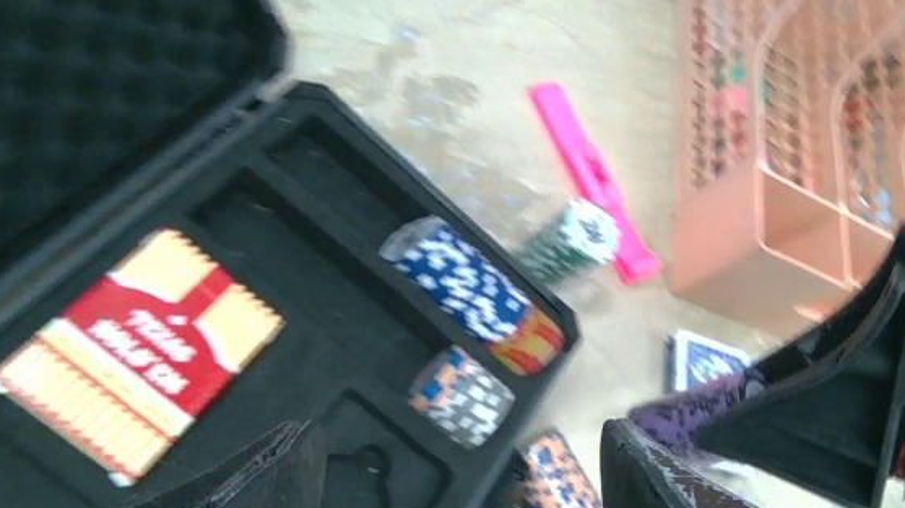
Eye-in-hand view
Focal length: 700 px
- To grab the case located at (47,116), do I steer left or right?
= left
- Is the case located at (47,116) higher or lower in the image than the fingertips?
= higher
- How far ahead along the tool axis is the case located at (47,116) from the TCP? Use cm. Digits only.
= 17.9
